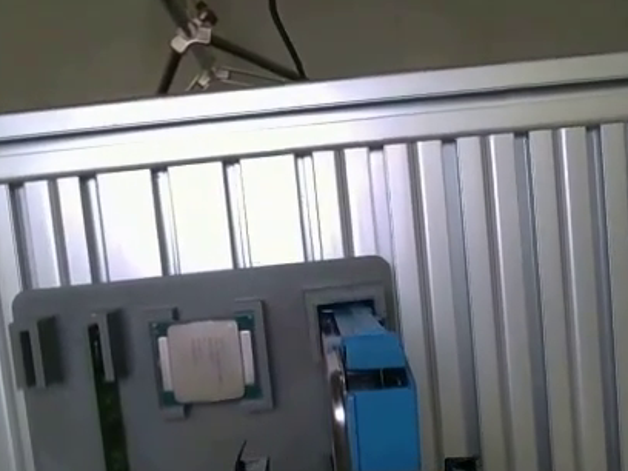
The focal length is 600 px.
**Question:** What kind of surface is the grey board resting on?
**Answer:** A ribbed silver metal surface

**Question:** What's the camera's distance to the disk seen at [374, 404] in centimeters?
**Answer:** Maybe 17.4 cm.

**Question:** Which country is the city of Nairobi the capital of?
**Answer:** Kenya

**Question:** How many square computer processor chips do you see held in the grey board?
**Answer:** There is one processor chip.

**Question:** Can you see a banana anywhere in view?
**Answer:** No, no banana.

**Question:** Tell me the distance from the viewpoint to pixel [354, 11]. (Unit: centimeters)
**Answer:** It's 109.8 cm away.

